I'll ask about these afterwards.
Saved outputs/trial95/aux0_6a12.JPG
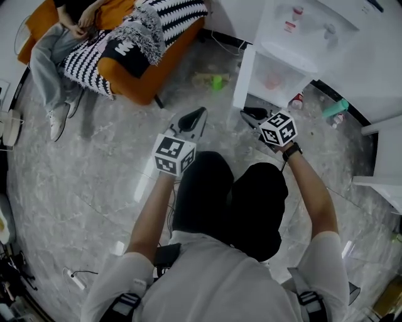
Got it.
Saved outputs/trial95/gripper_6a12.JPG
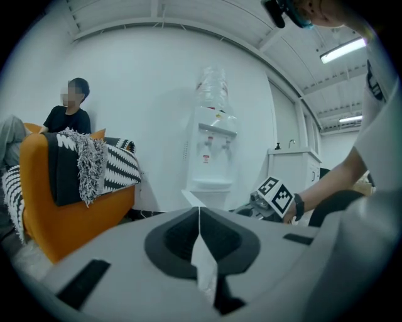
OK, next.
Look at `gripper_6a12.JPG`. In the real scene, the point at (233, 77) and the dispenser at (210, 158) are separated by 119.1 cm, point to point.
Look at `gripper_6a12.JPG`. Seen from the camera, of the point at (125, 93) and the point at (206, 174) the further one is the point at (125, 93).
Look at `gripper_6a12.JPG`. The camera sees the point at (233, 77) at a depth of 93.4 cm.
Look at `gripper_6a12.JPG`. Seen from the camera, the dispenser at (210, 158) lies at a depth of 51.7 cm.
